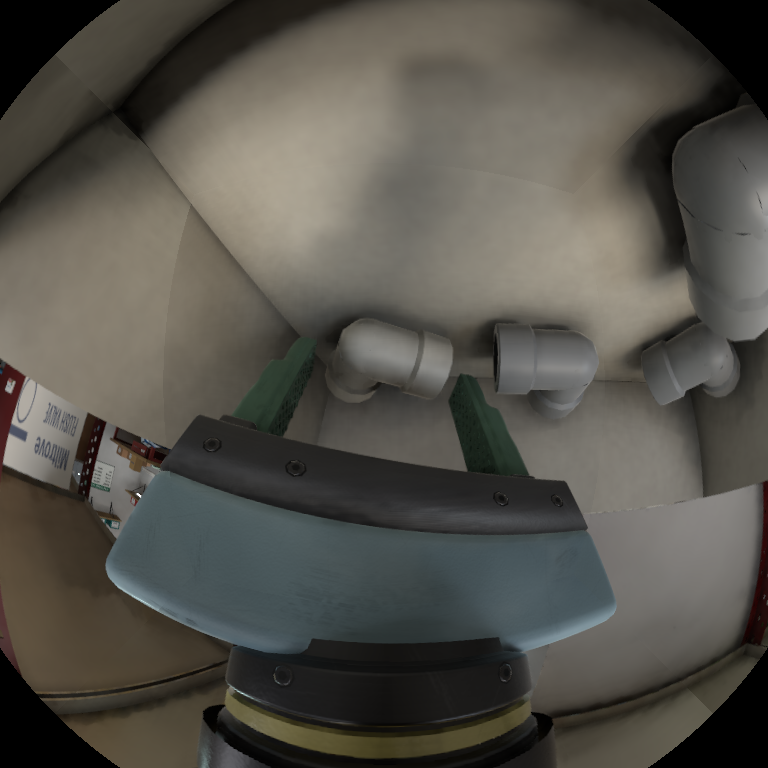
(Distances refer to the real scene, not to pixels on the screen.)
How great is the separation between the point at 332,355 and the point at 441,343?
0.066 meters

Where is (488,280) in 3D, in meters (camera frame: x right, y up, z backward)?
(0.047, 0.046, -0.114)

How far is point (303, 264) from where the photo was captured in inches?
4.81

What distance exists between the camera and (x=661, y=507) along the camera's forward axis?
0.683ft

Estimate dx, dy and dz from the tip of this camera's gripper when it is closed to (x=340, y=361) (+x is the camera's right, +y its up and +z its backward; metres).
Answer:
(-0.024, 0.005, 0.006)

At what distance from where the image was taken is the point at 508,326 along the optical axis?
0.126 m

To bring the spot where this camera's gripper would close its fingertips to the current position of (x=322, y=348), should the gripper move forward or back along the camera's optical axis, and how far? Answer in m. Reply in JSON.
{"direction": "forward", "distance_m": 0.042}

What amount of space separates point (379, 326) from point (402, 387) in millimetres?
35

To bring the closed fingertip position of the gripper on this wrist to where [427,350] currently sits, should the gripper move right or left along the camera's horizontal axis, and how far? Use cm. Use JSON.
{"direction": "right", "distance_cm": 2.0}

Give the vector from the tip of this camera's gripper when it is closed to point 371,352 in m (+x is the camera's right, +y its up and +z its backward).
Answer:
(-0.007, 0.008, 0.018)

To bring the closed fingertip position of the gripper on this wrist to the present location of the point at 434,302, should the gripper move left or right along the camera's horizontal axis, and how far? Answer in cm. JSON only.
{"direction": "right", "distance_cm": 2.4}

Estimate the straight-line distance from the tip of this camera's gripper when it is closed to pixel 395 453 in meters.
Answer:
0.066

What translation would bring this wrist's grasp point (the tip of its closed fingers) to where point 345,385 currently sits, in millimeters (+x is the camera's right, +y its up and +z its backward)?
(-24, -8, -11)

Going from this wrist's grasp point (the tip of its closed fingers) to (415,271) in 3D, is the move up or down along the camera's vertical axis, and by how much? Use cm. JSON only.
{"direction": "up", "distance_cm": 4.3}

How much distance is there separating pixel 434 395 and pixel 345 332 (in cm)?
5.7

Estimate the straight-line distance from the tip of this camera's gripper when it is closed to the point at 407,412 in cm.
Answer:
5.6

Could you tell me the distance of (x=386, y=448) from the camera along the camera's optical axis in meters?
0.192

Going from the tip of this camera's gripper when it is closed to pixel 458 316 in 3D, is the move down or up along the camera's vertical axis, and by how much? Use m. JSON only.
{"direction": "up", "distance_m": 0.029}

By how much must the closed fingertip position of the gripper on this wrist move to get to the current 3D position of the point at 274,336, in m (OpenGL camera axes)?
(-0.067, 0.022, -0.005)

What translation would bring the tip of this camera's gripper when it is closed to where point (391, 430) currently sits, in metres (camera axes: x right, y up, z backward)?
(0.004, -0.040, -0.044)
